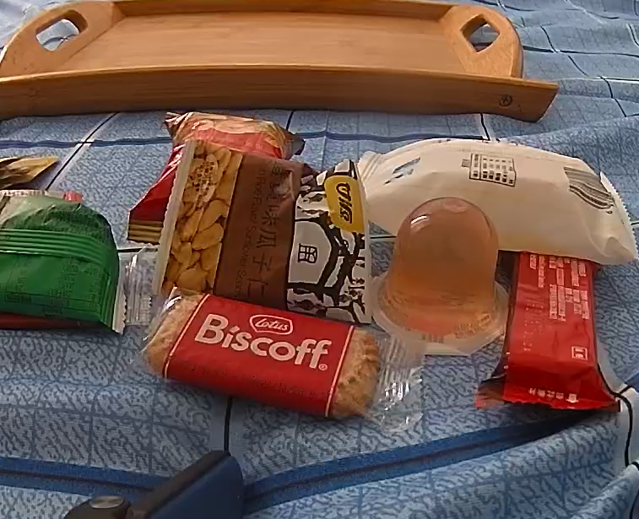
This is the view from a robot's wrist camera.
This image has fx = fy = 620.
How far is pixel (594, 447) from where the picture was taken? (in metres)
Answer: Looks like 0.136 metres.
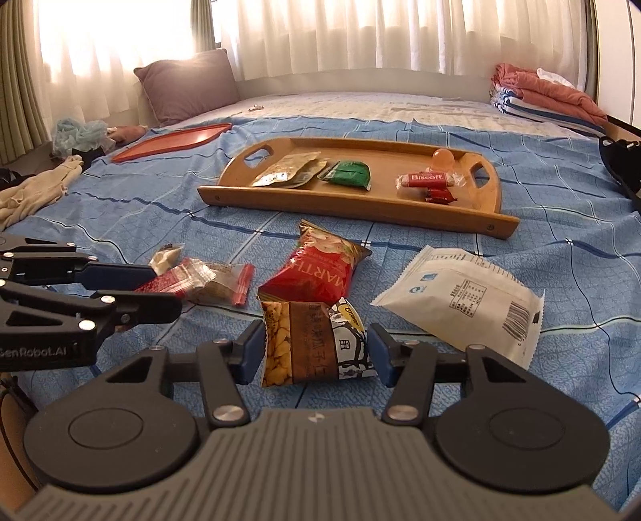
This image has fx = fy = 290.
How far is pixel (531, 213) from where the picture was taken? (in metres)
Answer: Looks like 0.287 metres.
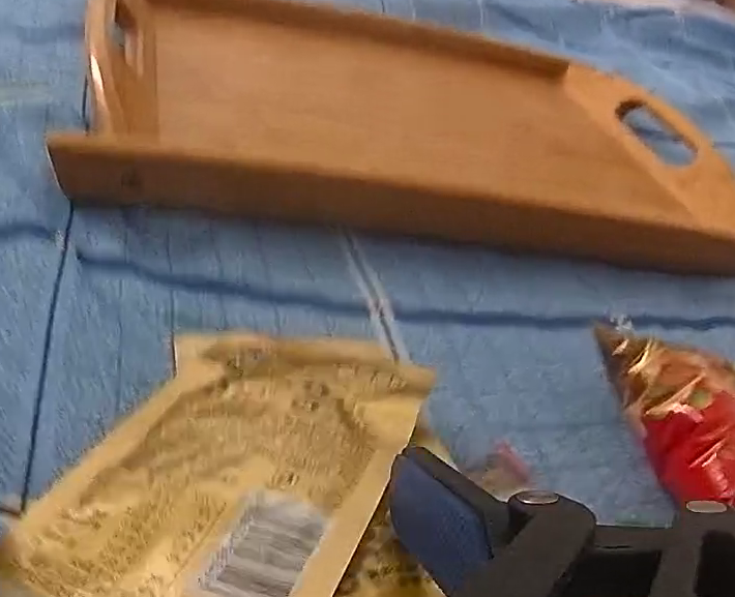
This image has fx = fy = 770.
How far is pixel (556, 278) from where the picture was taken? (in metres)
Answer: Looks like 0.314 metres.
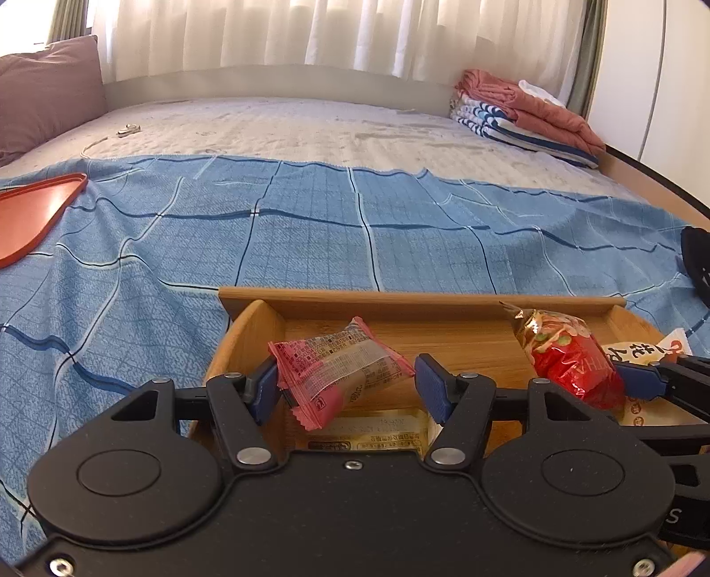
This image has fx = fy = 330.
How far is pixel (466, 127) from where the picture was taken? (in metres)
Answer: Looks like 1.129 metres.
